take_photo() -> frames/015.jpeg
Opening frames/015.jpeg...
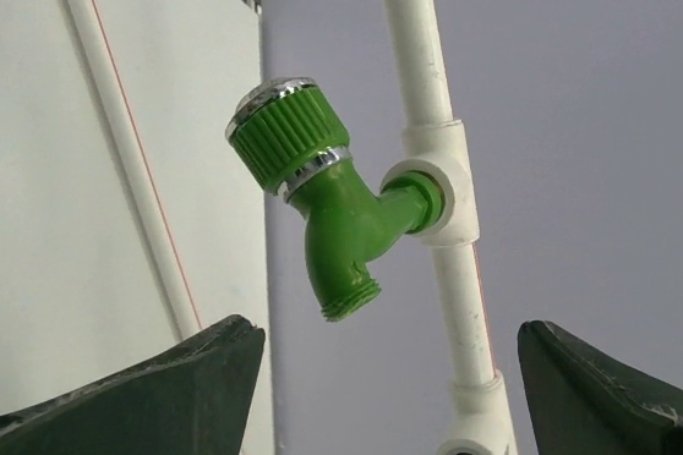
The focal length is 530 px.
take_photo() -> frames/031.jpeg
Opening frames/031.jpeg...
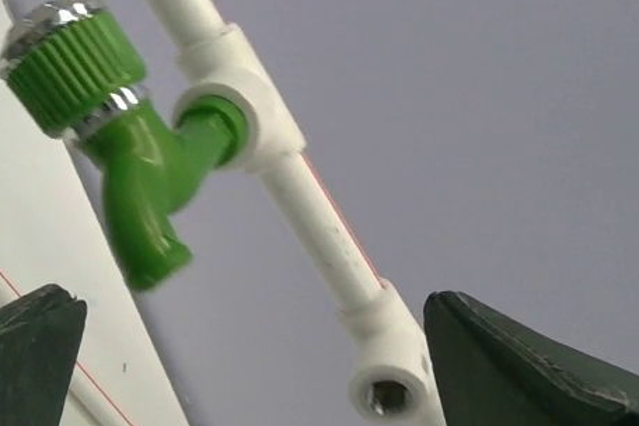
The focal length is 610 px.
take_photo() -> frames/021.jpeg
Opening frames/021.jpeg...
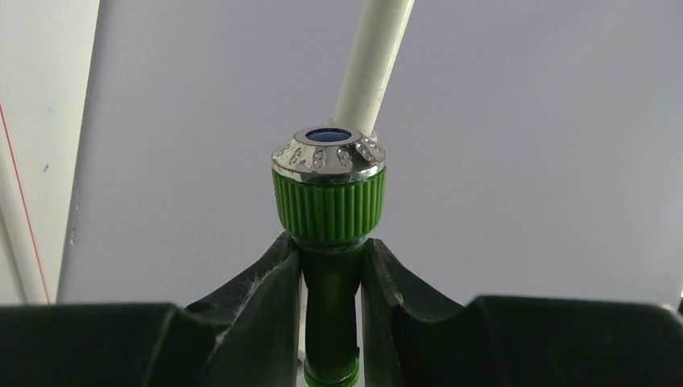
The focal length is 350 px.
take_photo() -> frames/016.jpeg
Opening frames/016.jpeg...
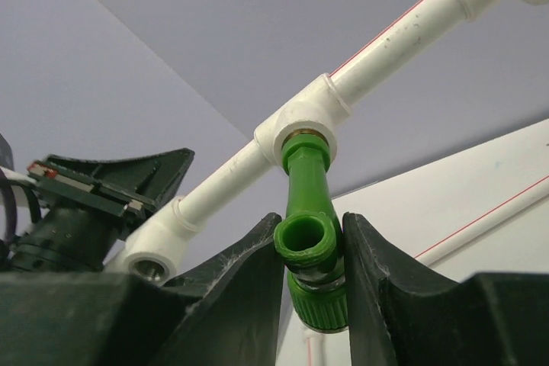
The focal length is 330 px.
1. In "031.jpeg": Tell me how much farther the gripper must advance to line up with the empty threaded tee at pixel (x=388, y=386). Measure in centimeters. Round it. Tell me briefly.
4 centimeters more.
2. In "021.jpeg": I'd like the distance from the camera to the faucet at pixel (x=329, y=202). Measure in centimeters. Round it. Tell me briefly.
Depth: 10 centimeters.
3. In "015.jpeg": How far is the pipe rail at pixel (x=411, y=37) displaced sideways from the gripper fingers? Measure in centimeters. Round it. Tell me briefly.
Should be 1 centimeter right.
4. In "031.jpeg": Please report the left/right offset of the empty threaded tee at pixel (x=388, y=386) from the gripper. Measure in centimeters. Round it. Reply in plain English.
6 centimeters right to line up with the empty threaded tee at pixel (x=388, y=386).
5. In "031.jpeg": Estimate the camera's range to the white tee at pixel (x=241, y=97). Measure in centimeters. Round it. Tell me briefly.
Somewhere near 23 centimeters.
